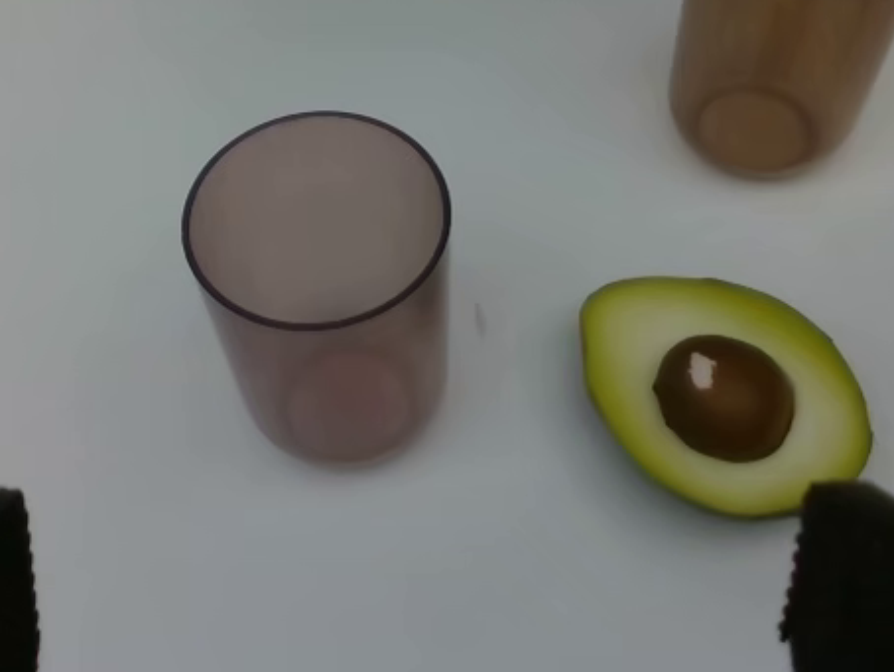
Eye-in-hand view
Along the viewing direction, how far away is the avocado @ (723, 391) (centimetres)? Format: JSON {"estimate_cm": 34.1}
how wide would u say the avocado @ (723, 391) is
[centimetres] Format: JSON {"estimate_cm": 7.6}
